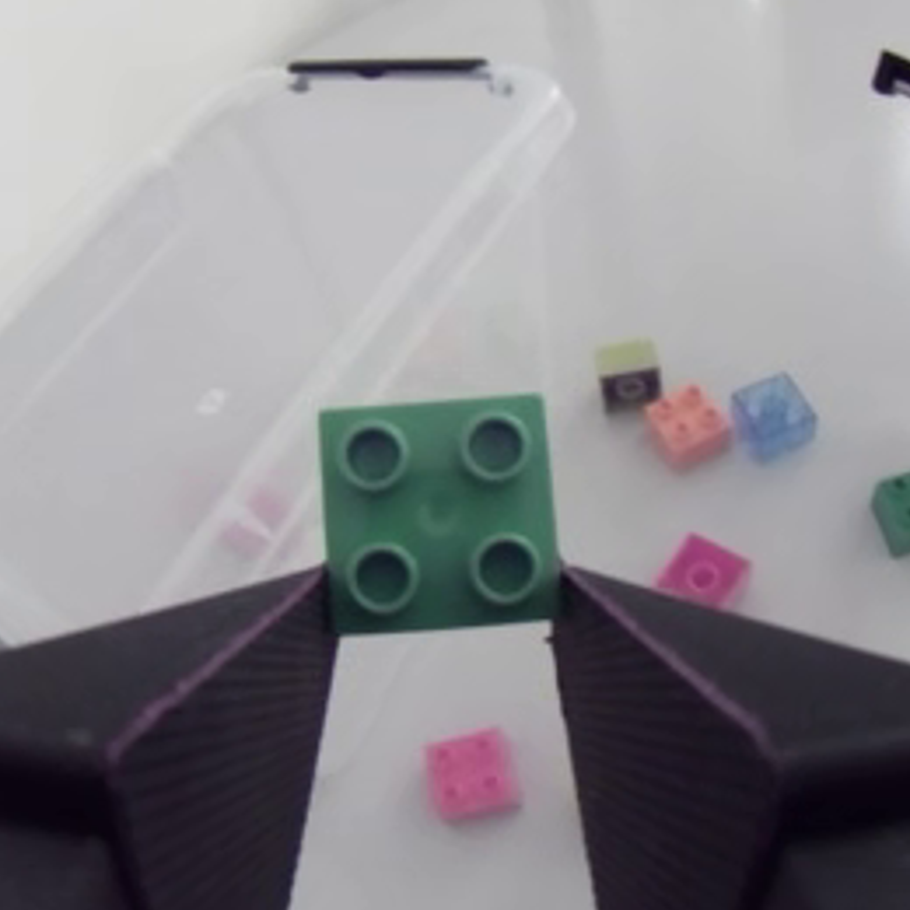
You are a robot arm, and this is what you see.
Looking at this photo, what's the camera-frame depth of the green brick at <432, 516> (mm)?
105 mm, roughly.
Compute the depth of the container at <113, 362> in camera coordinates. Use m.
It's about 0.34 m away.
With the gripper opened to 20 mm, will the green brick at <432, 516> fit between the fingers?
No
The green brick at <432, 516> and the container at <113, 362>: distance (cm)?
approx 28 cm
